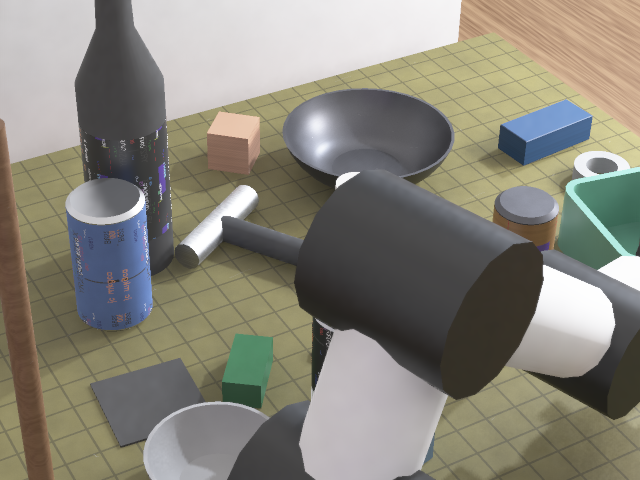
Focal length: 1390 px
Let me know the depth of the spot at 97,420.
About 1118 millimeters
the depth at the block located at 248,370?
About 1132 millimeters
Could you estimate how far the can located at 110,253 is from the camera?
About 1151 millimeters
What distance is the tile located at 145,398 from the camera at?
About 1136 millimeters
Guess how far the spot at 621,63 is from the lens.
About 2827 millimeters
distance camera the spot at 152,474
About 1022 millimeters
